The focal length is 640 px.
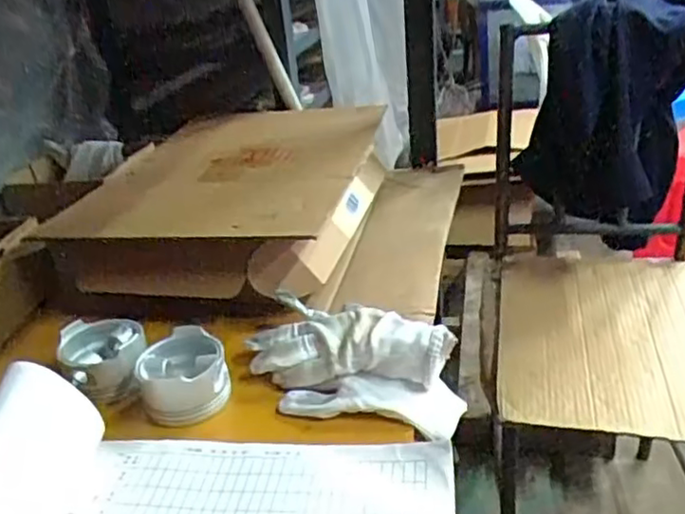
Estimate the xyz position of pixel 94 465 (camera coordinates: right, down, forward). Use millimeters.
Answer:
(-194, 163, 503)

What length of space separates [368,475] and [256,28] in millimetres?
724

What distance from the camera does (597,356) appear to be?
940 millimetres

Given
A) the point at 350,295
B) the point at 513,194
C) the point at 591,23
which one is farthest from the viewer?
the point at 513,194

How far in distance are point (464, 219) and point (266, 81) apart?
95.9cm

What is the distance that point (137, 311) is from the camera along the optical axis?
28.30 inches

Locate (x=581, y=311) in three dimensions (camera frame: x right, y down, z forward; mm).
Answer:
(380, 87, 1023)

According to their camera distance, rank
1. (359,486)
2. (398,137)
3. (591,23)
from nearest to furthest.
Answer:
(359,486)
(591,23)
(398,137)

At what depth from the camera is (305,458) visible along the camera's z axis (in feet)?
1.62

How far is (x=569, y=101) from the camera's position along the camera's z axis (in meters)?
1.07

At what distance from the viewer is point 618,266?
1.12 m

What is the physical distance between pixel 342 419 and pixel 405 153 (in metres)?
1.65

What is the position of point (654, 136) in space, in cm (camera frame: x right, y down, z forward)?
(56.1, -21.8, 115.8)

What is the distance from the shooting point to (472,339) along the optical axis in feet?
5.30

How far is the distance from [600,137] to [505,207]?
0.20 m

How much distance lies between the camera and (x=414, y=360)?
0.56 m

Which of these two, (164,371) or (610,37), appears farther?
(610,37)

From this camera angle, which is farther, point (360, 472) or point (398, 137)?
point (398, 137)

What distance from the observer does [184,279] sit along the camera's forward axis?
68.1 centimetres

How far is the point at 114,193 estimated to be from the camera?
31.92 inches

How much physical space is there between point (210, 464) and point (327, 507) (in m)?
0.10

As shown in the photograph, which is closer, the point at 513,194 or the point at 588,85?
the point at 588,85

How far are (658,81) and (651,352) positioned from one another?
0.49 m
